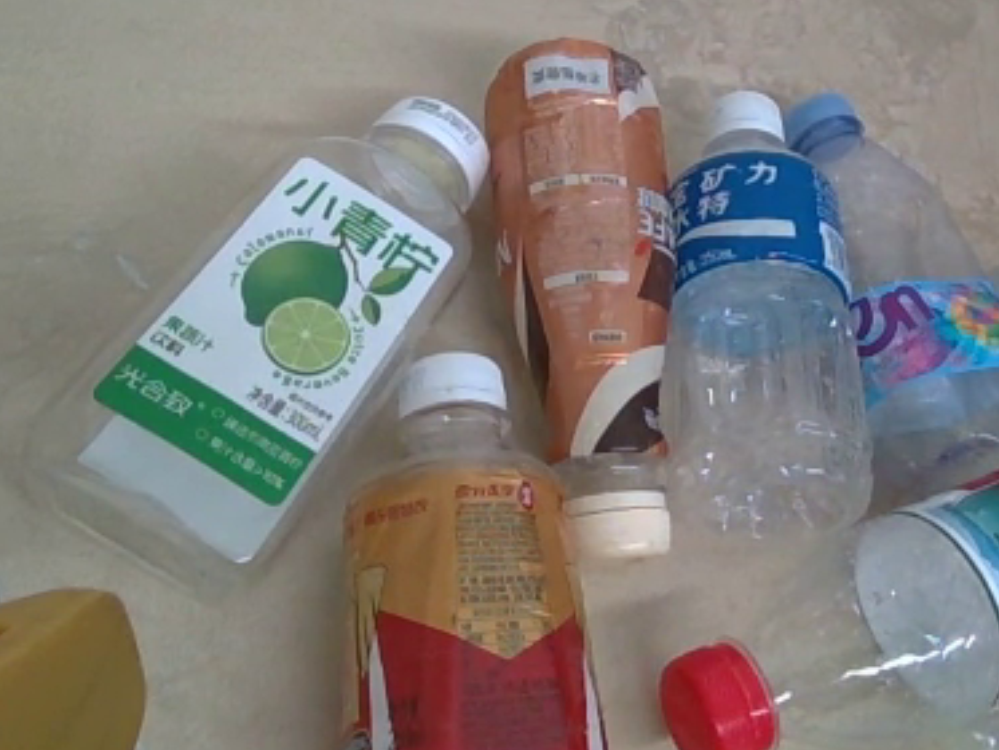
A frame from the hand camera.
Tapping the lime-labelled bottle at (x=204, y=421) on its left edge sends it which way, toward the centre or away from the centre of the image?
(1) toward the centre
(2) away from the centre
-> (1)
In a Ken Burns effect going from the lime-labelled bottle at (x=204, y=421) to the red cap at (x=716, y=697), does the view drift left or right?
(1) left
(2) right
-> (2)
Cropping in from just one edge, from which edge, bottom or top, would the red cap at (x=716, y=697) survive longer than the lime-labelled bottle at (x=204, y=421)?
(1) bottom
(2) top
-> (2)
